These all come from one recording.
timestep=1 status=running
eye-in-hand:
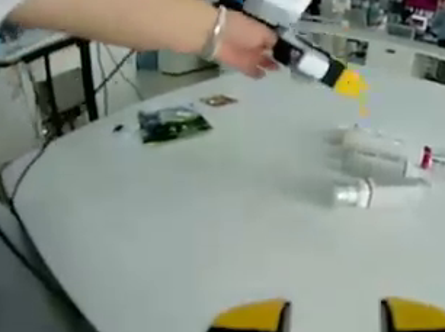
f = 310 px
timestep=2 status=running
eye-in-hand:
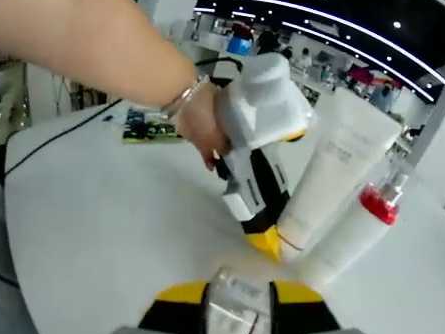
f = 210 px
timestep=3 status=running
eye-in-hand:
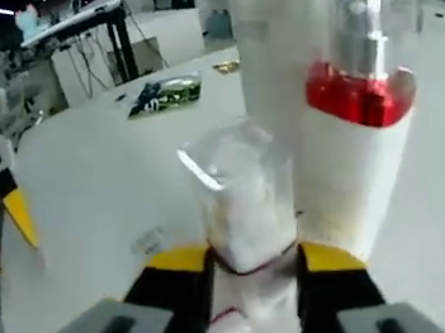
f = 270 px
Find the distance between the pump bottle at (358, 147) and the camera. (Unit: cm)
8.0 cm

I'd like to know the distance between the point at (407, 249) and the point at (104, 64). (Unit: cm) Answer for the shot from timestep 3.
192.7 cm

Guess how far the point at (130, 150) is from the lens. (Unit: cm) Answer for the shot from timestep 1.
46.6 cm

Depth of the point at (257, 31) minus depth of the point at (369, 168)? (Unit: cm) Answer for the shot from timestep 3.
2.5 cm

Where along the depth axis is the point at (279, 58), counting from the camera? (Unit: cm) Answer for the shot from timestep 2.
13.6 cm

